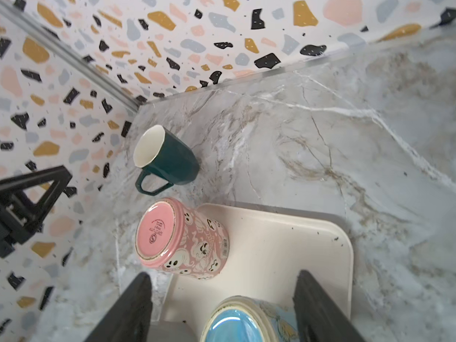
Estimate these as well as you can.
Picture-wise, does getting the pink mug @ (x=180, y=240) to the teal mug @ (x=163, y=156) require moving it down or up?
up
What camera-frame translation would place the tray @ (x=278, y=245) exactly where the teal mug @ (x=163, y=156) is (left/right, up/down, forward/back)? No need to be exact.
left by 181 mm; up by 110 mm; forward by 91 mm
In this wrist-camera shot, is the pink mug @ (x=180, y=240) to the right or the left of the tray @ (x=278, y=245)?
left
